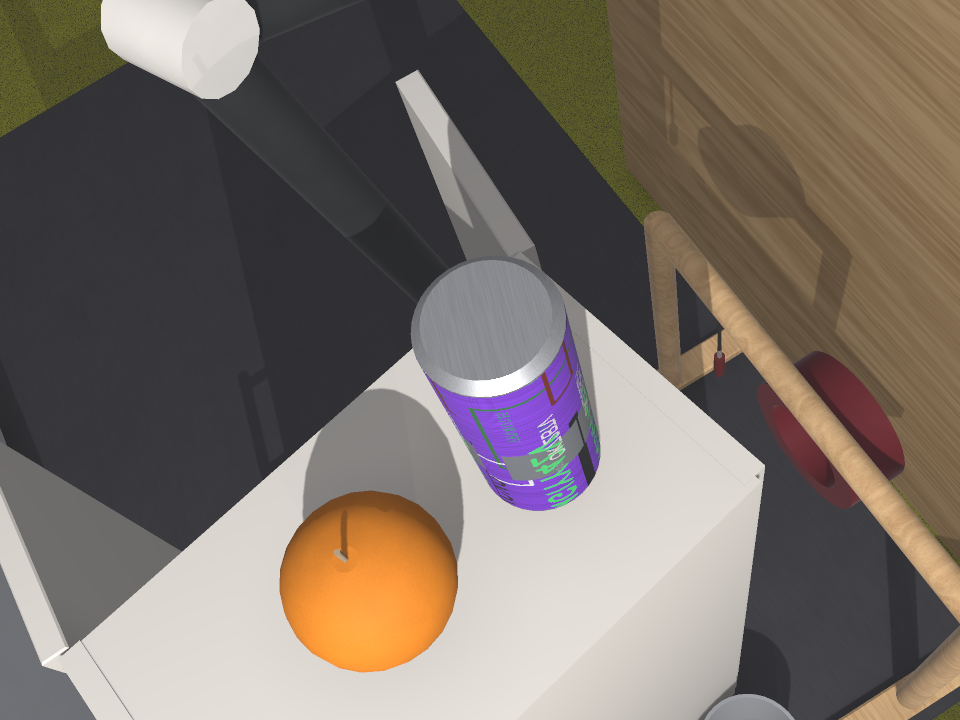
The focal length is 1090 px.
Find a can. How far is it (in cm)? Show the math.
Pixel: (509, 378)
Edge pixels: (451, 418), (575, 347)
Apparent size = √((575 - 451)² + (418 - 347)²) = 143 px
Physical size ≈ 5.0 cm
Distance = focal length × physical size / apparent size = 1090 × 5.0 / 143 = 38.1 cm
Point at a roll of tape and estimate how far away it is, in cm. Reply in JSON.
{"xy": [851, 416], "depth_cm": 78.8}
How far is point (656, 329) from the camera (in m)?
1.022
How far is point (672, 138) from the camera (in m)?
2.009
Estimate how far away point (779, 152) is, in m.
1.626
